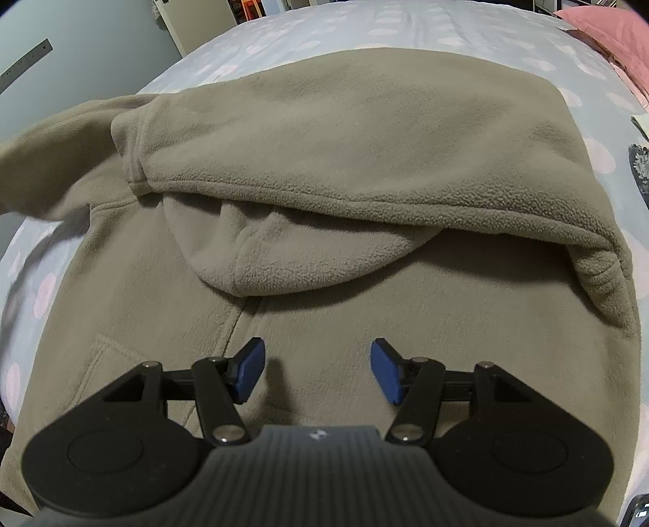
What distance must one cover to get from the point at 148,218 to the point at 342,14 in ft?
3.098

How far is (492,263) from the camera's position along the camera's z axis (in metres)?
0.170

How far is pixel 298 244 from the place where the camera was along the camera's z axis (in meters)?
0.186

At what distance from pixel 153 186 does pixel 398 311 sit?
0.749 feet

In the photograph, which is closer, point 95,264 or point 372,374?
point 372,374

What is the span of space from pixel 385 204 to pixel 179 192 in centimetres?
18.2

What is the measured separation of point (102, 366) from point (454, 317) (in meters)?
0.272

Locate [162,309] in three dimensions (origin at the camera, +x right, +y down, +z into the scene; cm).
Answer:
(-12.4, 2.9, 21.3)

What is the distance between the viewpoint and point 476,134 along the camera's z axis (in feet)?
0.483

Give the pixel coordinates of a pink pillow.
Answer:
[609, 28]

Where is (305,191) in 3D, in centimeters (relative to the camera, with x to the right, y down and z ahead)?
(-0.9, -4.8, 17.5)

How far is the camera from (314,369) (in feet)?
0.561

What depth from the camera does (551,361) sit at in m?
0.131

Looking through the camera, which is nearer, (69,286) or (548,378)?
(548,378)

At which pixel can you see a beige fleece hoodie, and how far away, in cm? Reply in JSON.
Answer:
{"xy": [324, 134], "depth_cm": 19.0}

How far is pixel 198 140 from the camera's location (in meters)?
0.227

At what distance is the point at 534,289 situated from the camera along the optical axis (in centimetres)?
15.3

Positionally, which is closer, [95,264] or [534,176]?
[534,176]

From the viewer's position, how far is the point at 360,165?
0.569ft
